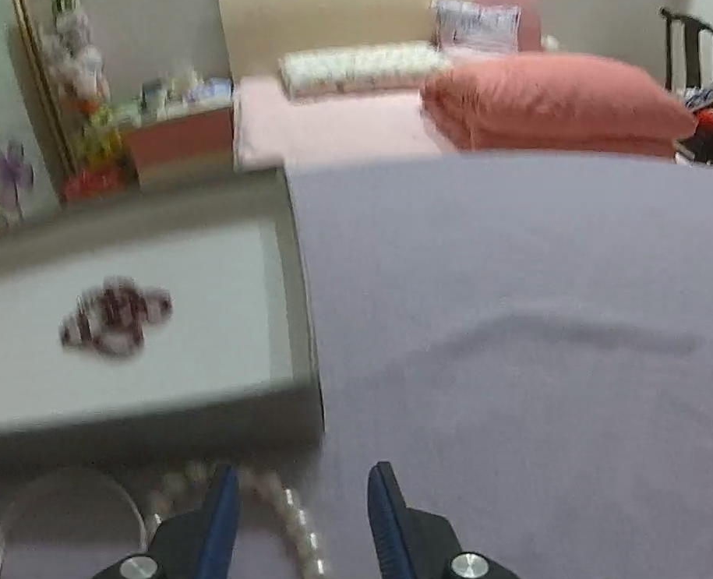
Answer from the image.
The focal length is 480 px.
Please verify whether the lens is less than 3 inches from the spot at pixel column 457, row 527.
no
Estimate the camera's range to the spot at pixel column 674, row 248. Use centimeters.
28.0 centimeters
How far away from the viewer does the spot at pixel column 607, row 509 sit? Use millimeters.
141 millimeters
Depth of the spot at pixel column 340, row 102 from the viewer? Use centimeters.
157.4 centimeters
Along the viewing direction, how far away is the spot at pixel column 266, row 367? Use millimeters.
201 millimeters
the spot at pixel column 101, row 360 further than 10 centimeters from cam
yes
